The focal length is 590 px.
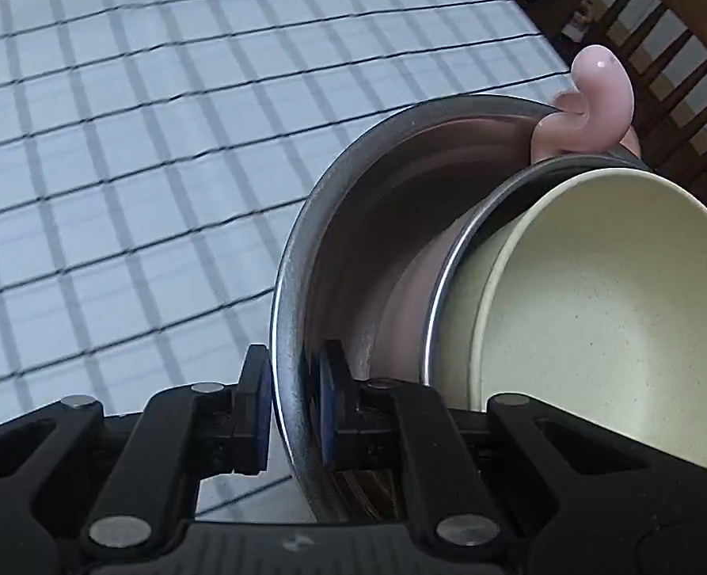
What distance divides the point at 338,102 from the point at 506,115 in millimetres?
228

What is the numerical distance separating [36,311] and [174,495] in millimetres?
249

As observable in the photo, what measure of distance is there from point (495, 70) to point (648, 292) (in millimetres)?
337

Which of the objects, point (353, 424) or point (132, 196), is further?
point (132, 196)

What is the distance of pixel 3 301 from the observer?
0.887ft

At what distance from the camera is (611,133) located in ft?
0.533

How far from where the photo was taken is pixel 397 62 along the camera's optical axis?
16.64 inches

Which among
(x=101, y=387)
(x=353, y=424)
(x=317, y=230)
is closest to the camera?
(x=353, y=424)

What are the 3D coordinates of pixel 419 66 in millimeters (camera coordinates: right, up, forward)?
(52, 167, 428)

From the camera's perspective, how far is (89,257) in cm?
29.5

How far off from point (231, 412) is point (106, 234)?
0.757 ft

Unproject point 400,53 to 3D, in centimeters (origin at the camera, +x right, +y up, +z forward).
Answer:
(3.8, 17.7, 42.8)

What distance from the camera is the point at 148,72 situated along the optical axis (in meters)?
0.353

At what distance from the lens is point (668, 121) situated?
176.7cm

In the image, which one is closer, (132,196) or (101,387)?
(101,387)

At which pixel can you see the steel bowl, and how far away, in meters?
[302,290], 0.144 meters

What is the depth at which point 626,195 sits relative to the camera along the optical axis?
5.97 inches

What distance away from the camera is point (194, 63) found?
36.7cm
